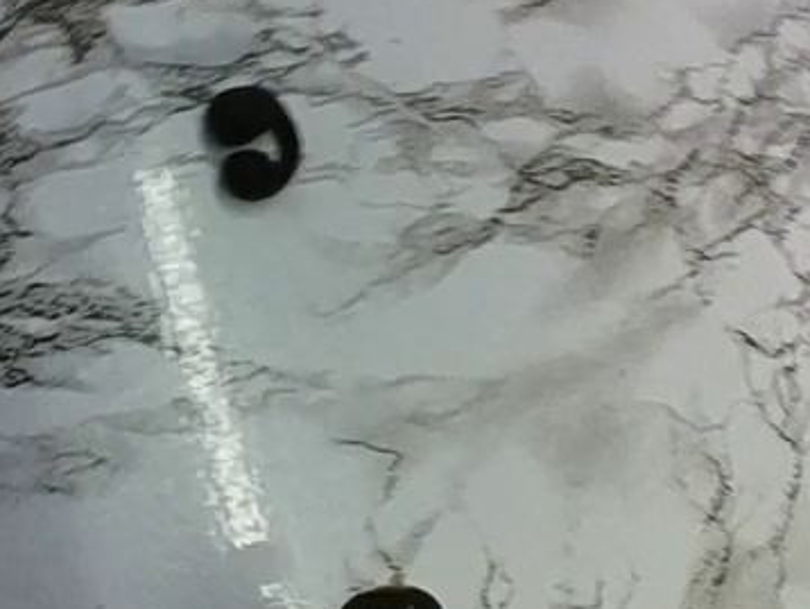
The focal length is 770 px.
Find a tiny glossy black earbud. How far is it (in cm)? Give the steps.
Position in the image: (240, 116)
Edges: (239, 88), (271, 195)
Span in pixels = √((271 − 239)² + (195 − 88)²) = 112 px
Physical span ≈ 2.6 cm
Depth = focal length × physical span / span in pixels = 770 × 2.6 / 112 = 17.9 cm
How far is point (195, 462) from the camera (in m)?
0.156
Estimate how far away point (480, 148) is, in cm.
20.3
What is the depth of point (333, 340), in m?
0.174
